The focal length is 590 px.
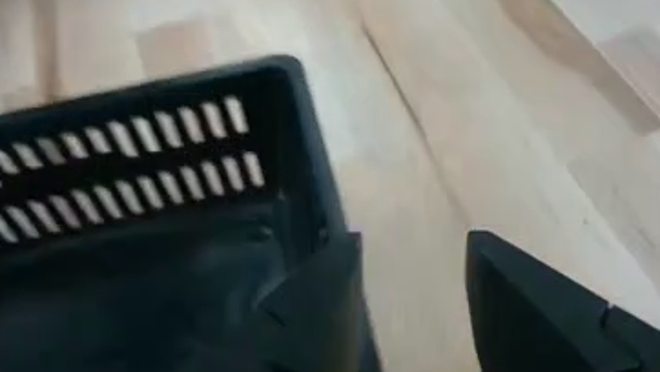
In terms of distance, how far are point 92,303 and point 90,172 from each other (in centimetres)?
4.3

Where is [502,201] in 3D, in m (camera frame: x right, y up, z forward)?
(0.060, -0.005, 0.203)

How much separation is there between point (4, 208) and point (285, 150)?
9.4 cm

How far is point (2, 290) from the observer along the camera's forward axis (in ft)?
0.671

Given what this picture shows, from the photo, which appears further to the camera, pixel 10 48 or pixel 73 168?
pixel 10 48

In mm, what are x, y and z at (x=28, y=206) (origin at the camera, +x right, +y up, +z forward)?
(-99, -7, 200)

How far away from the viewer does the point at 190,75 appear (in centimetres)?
17.6

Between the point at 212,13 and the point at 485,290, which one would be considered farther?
the point at 212,13

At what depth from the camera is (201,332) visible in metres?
0.190

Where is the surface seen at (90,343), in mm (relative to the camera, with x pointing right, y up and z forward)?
(-75, -49, 192)

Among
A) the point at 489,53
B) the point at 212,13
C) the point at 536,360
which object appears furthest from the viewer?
the point at 212,13

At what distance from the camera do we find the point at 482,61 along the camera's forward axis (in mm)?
240

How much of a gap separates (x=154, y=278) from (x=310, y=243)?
0.182 ft

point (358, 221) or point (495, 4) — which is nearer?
point (358, 221)

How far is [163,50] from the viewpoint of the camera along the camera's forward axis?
0.861 ft

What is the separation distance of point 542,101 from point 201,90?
0.428ft

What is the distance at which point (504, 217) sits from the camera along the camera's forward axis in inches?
7.84

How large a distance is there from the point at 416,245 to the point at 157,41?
0.152m

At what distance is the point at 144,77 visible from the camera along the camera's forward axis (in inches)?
10.00

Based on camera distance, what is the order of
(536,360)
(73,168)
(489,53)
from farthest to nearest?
1. (489,53)
2. (73,168)
3. (536,360)

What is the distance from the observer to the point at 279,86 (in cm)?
17.9

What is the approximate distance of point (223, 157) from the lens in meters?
0.200

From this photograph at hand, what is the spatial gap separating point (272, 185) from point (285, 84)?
4.4 centimetres
